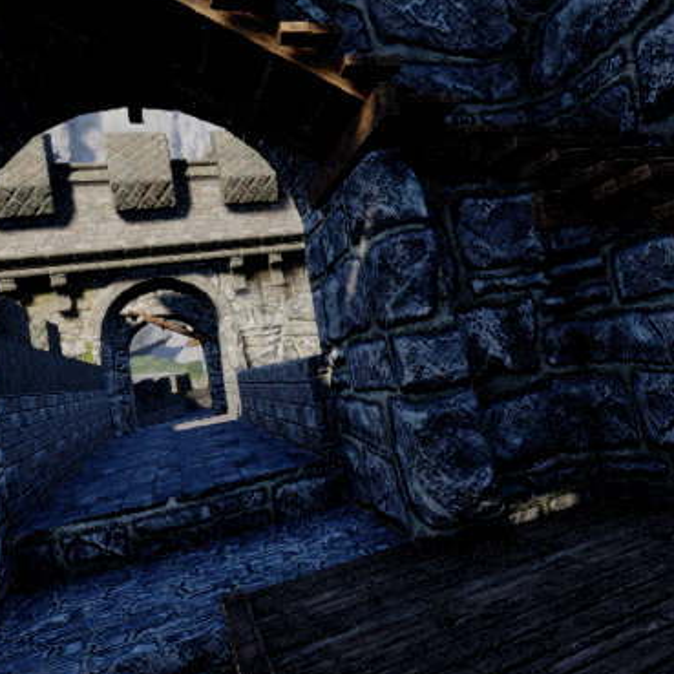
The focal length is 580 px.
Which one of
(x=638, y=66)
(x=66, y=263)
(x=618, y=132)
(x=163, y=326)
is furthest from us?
(x=163, y=326)

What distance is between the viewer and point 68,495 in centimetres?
701

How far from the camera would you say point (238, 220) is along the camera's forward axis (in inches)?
607

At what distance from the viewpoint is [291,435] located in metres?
7.34

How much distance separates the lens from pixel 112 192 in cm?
1433

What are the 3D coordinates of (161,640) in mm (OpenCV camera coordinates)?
(-998, 1775, 3722)

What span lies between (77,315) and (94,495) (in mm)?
9214

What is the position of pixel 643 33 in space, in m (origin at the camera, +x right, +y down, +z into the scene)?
(1.96, -1.94, 3.40)

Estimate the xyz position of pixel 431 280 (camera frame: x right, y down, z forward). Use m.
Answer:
(0.67, -0.40, 3.95)

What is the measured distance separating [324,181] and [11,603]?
4041 millimetres

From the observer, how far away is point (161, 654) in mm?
3608

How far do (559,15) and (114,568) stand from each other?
5736 mm

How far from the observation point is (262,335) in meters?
15.8

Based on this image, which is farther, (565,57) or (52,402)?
(52,402)

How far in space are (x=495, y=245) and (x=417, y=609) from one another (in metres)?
2.58

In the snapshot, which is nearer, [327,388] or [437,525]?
[437,525]

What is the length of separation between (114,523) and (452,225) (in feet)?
12.5

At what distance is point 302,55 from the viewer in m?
3.32

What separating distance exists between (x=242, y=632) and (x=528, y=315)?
287 centimetres

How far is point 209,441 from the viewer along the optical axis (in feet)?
32.9

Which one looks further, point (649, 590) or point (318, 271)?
point (318, 271)

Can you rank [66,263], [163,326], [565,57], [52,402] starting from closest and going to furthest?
1. [565,57]
2. [52,402]
3. [66,263]
4. [163,326]

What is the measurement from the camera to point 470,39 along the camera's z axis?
4453mm
